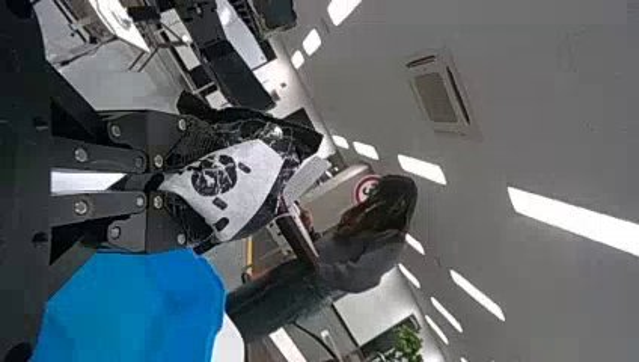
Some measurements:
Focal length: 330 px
### Which is farther away in this picture, the spot at (440, 220) or the spot at (585, 64)?
The spot at (440, 220)

### Which is farther away in this picture, the spot at (445, 23) or the spot at (443, 207)?
The spot at (443, 207)

### Which is farther away in this picture, the spot at (502, 61) or the spot at (534, 211)?
The spot at (534, 211)

### How far does the spot at (371, 106) lie from the point of view of this shot? (in centimetres)
Roughly 524 centimeters

### Find the distance between the spot at (443, 207) and the spot at (502, 61). (in centimetres)
Roughly 270 centimeters

### Tell me how far it is between the spot at (534, 211) and the spot at (371, 106). (in centimetres)
Roughly 300 centimeters

